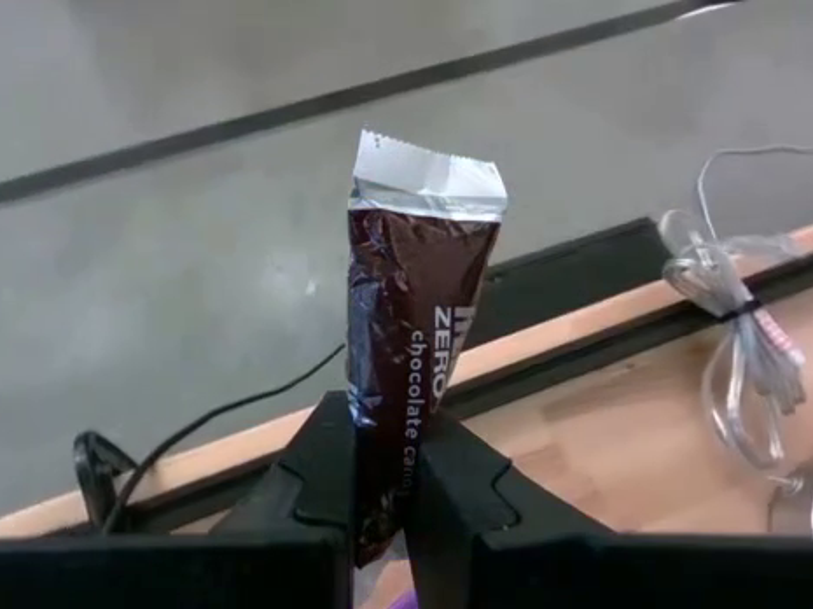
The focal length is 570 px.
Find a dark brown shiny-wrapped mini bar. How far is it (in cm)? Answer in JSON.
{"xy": [427, 203], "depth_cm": 7.4}
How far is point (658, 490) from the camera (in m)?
0.341
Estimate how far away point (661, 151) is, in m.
1.498
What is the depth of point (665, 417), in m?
0.360
